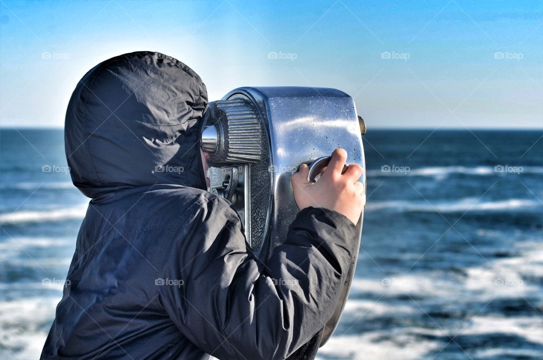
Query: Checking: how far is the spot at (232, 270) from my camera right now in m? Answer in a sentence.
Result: Measured from the camera, the spot at (232, 270) is 1.55m away.
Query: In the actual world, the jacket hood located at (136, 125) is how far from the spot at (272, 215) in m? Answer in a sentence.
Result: The 3D distance between the jacket hood located at (136, 125) and the spot at (272, 215) comes to 0.29m.
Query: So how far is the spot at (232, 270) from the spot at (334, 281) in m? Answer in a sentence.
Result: Measured point to point, the spot at (232, 270) and the spot at (334, 281) are 0.17m apart.
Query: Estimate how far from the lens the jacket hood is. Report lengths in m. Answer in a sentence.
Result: The z-distance from the camera to the jacket hood is 1.63m.
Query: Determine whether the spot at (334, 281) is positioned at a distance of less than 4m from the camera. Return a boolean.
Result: True
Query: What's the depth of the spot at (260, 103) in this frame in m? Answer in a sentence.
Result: Along the camera's viewing axis, the spot at (260, 103) is 1.77m out.
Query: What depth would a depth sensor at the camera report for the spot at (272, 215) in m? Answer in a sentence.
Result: The distance between the camera and the spot at (272, 215) comes out to 1.74m.
